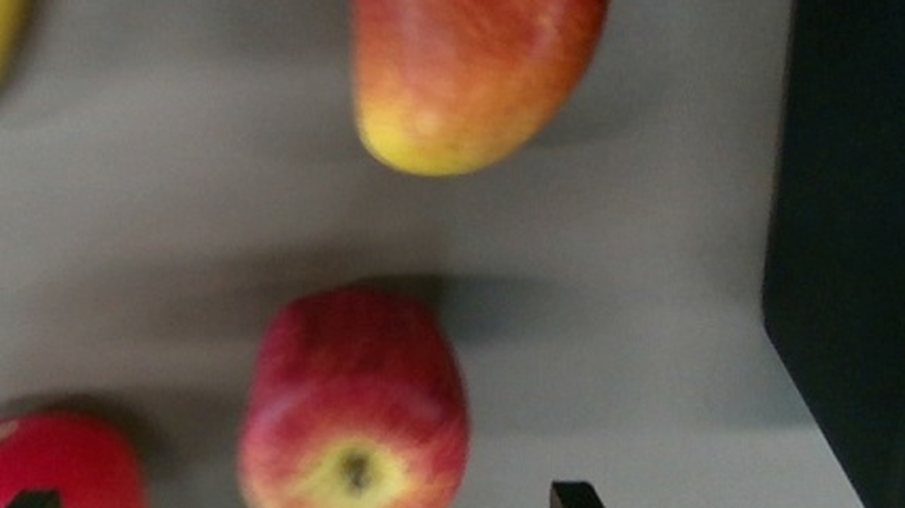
If I poke the right side of the apple at column 353, row 421, as seen in the image, does it move closer to the plain red fruit at column 103, row 498?
yes

Starting at the plain red fruit at column 103, row 498 and applying the offset to the apple at column 353, row 421 twice, on which side of the apple at column 353, row 421 do you land, left or right?
right

Which of the apple at column 353, row 421 or the plain red fruit at column 103, row 498 leaves more empty space between itself and the top of the image?
the plain red fruit

